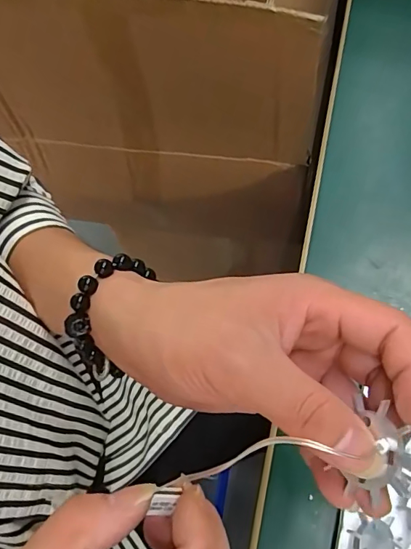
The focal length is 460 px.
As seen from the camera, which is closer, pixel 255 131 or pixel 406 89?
pixel 406 89

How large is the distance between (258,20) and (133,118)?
20.9 centimetres

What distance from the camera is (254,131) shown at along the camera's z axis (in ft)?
1.842

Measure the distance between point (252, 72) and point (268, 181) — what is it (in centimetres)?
15.7

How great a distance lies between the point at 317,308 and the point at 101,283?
0.361ft

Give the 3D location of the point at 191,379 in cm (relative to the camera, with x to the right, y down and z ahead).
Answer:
(-0.5, 4.2, 18.0)

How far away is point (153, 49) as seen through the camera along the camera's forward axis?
49.2 centimetres

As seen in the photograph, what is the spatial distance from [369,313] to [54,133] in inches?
21.62

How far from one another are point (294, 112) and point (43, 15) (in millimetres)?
272

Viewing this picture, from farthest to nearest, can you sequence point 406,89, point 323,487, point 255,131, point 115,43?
point 255,131
point 115,43
point 406,89
point 323,487

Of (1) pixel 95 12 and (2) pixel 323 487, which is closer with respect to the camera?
(2) pixel 323 487

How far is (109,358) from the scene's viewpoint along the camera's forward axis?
0.806ft

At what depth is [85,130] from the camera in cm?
61.8

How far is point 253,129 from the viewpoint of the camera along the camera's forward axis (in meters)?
0.561

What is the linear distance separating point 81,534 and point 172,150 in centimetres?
51.0

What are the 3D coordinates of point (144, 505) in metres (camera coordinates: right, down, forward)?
(-0.023, 0.090, 0.178)

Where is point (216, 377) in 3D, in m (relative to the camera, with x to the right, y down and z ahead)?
(0.005, 0.039, 0.172)

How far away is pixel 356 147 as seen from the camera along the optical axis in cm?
41.7

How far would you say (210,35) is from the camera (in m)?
0.459

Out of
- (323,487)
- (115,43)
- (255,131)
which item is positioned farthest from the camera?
(255,131)

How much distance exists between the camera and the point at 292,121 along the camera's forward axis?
1.751 feet

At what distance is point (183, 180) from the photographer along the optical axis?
64.7 centimetres
